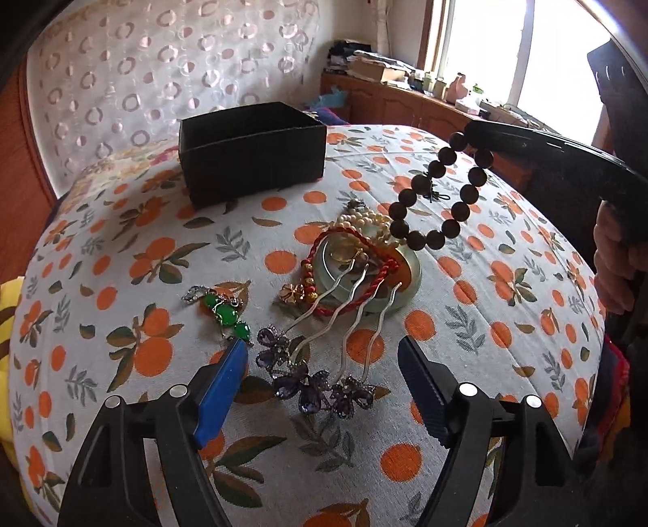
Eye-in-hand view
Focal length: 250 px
Prompt: Is the camera closer to point x=293, y=458 than to point x=335, y=351? Yes or no?
Response: Yes

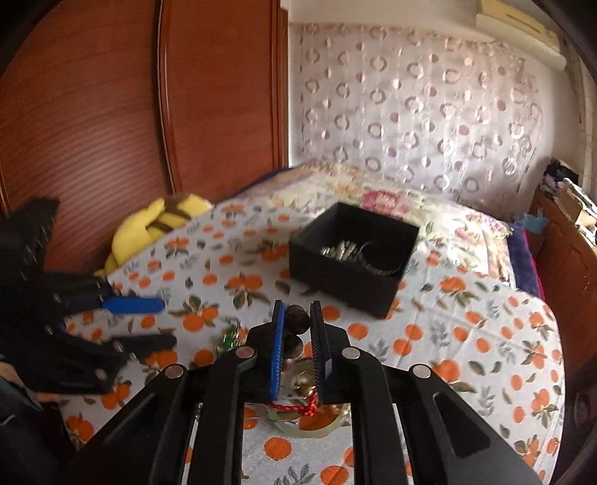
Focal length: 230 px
Prompt: Is the camera closer to point x=245, y=315 than to point x=303, y=319? Yes or no?
Response: No

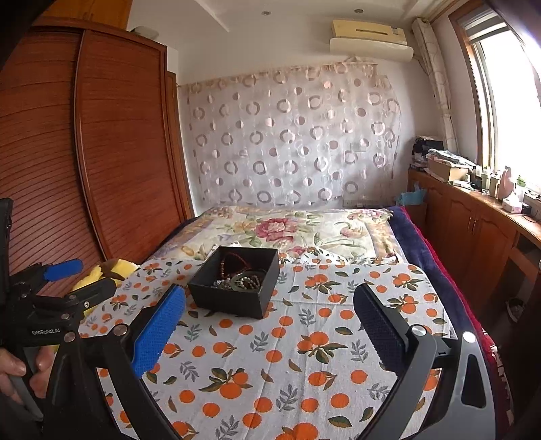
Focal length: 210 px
Prompt: Is the camera closer to point x=233, y=268 than to point x=326, y=324? Yes or no?
Response: No

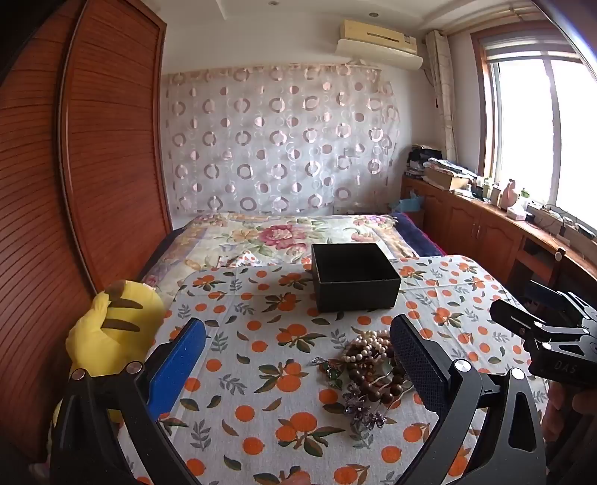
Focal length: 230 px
Prompt: Is the camera closer to point x=474, y=219 than to point x=344, y=70? Yes or no?
Response: Yes

